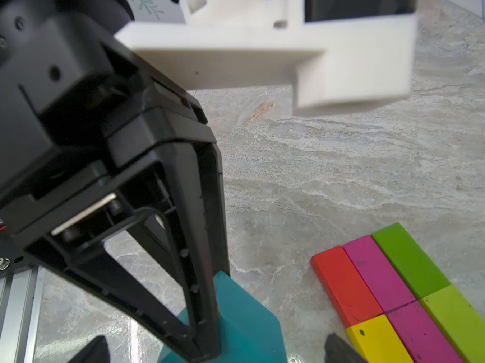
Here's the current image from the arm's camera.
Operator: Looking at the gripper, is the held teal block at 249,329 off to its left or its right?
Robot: Should be right.
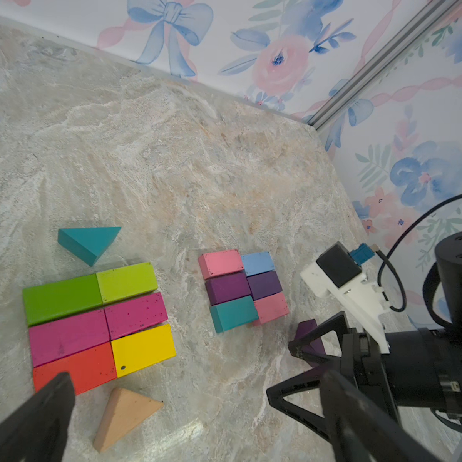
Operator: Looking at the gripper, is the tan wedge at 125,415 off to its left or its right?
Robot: Should be left.
